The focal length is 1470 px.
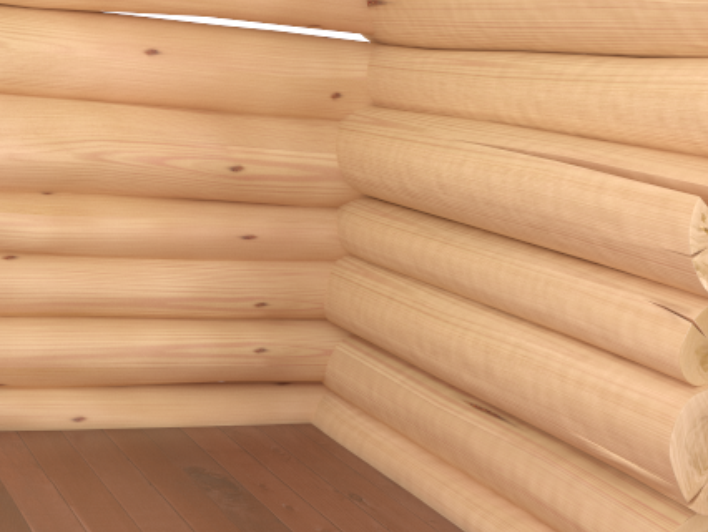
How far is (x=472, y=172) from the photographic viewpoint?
597 centimetres

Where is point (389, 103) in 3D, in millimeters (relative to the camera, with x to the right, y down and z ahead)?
(179, -809, 7344)

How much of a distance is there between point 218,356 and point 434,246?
1.45m

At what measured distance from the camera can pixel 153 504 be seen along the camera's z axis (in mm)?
6121

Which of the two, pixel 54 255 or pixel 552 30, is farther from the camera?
pixel 54 255

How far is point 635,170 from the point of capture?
5.04 metres

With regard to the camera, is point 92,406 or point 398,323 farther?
point 92,406

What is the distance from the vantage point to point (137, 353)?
7.25 meters

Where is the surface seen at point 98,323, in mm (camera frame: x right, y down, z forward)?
(-1211, 269, 7247)

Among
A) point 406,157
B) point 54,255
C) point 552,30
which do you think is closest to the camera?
point 552,30

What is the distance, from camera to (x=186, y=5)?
716cm

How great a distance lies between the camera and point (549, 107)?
578 cm

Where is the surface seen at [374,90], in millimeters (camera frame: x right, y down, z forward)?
(105, -885, 7427)

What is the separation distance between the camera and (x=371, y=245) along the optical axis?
7140 mm

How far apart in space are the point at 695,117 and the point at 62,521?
2.86 metres

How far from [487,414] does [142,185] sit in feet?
6.85

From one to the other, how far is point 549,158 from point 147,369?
261 cm

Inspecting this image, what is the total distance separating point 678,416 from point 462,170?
1.71 metres

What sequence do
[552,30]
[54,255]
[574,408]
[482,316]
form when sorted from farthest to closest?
[54,255] > [482,316] > [552,30] > [574,408]

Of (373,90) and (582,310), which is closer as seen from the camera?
(582,310)

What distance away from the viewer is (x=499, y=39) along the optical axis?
20.5ft

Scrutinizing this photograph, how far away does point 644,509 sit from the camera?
503 centimetres

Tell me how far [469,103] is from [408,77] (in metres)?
0.68
